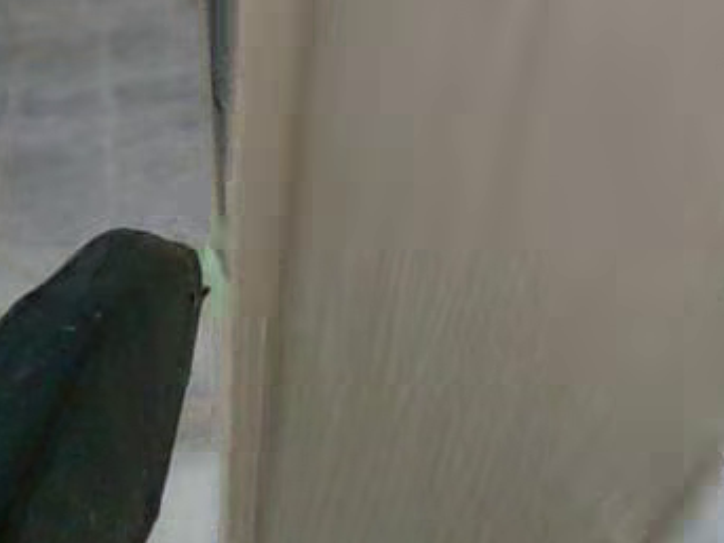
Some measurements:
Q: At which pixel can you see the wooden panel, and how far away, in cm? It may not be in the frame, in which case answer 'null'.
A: <543, 193>, 27.6 centimetres
